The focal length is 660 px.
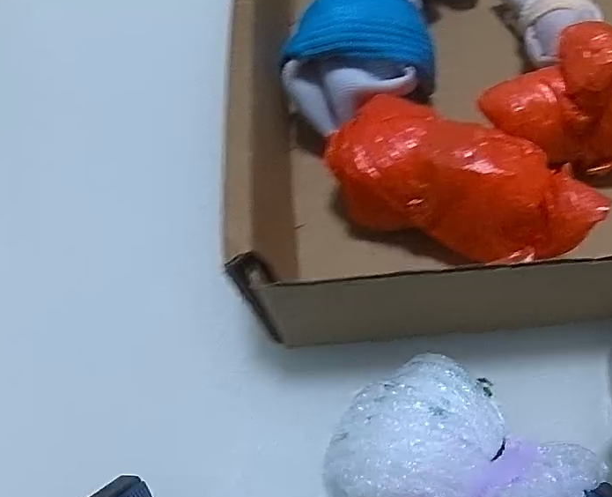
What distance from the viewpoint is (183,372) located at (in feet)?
0.629

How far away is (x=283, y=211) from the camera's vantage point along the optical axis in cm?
19.5

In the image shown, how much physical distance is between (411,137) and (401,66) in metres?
0.030

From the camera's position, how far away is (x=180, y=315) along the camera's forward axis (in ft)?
0.660

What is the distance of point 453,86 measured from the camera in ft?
0.747

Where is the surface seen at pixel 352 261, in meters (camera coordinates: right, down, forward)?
(0.014, 0.004, 0.197)

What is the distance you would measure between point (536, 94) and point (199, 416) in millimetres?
139

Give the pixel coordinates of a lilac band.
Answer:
[489,490]

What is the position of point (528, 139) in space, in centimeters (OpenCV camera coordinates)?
(6.5, -3.4, 18.8)

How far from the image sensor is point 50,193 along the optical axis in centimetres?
23.7

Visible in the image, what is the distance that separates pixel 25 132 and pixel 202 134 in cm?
8.4

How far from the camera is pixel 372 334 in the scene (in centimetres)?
18.2

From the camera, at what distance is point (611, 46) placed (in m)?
0.178

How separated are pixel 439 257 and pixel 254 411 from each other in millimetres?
70

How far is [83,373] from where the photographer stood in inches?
7.77
